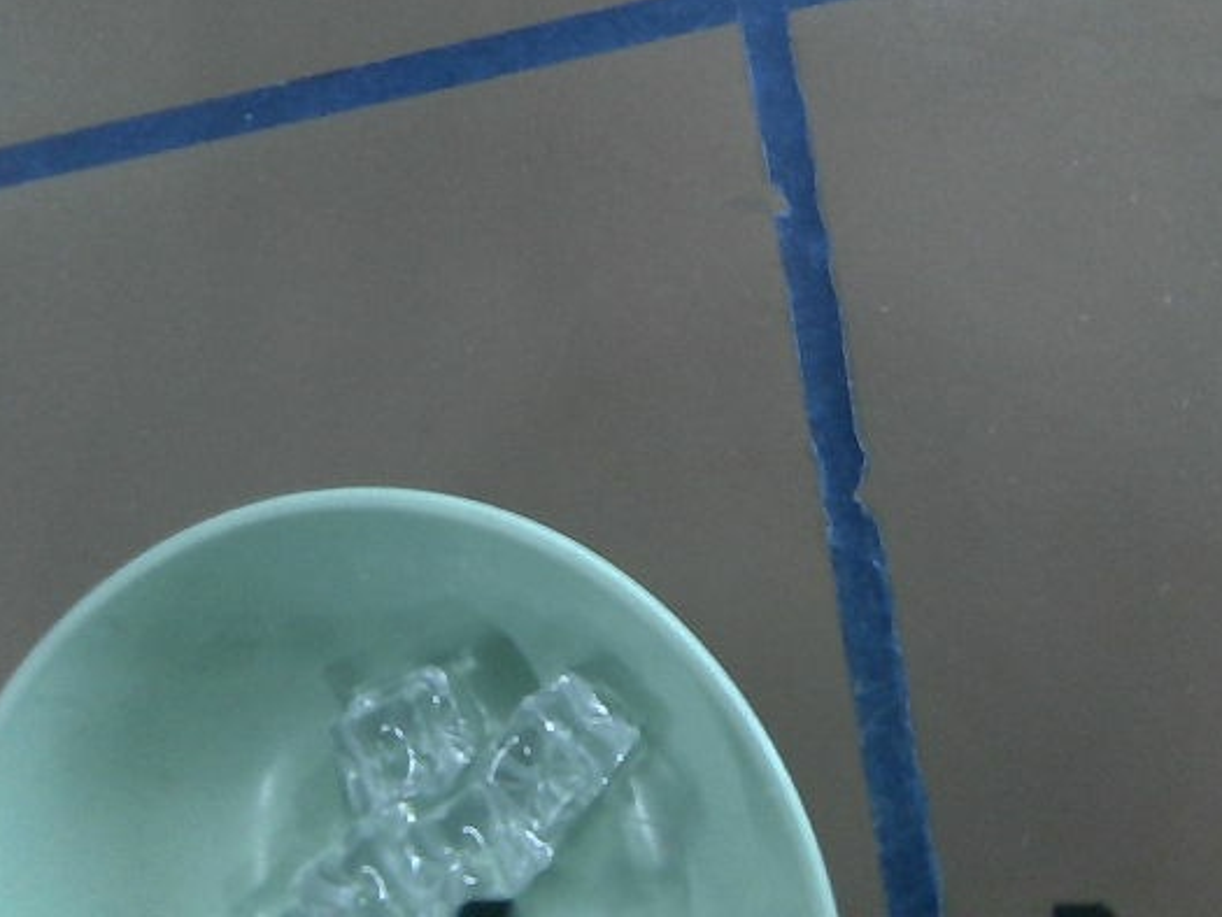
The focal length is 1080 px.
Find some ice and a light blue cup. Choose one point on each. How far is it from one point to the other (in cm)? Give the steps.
Ice: pixel (410, 731), depth: about 19.5 cm
Light blue cup: pixel (145, 776), depth: about 18.2 cm
Difference across the image: about 4.2 cm
Depth difference = 19.5 - 18.2 = 1.3 cm
Total distance = sqrt(difference across the image^2 + depth difference^2) = sqrt(4.2^2 + 1.3^2) = 4.4 cm
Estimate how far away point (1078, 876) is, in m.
0.182
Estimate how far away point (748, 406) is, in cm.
20.6
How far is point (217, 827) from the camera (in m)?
0.191
